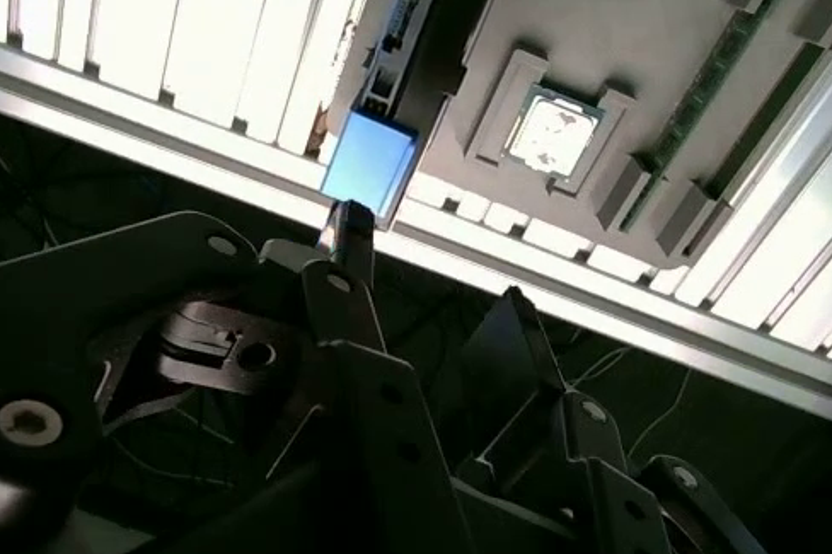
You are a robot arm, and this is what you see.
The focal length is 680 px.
- Give me the depth of the processor chip.
- approx. 12.6 inches
- How wide does the hand have to open to take the processor chip?
- approx. 1.4 inches
- Estimate, in the real 3D scene, the distance from the processor chip @ (554, 128) to the grey holder block @ (616, 196).
- approx. 1.9 inches
- Camera-to-grey holder block @ (616, 196) range?
- approx. 13.2 inches
